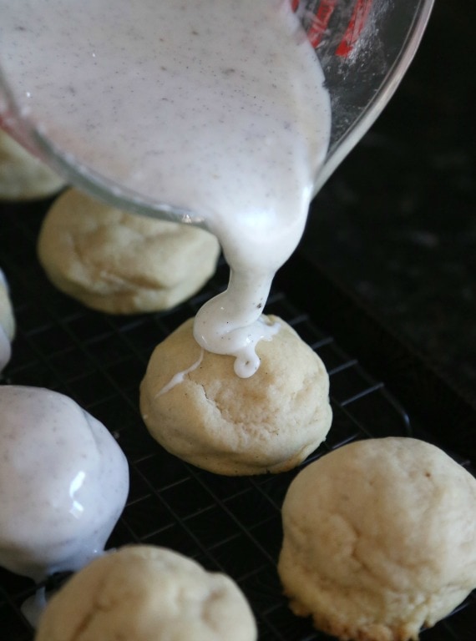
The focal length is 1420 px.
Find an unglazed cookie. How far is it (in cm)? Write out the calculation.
Position in the image: (237, 403)
Opposite edges: (140, 396), (331, 410)
Size in the image = √((331 − 140)² + (410 − 396)²) = 192 px
True size ≈ 5.0 cm
Distance = focal length × true size / size in the image = 1420 × 5.0 / 192 = 37.0 cm
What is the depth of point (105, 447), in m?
0.357
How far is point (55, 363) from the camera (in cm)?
40.8
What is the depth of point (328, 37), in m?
0.363
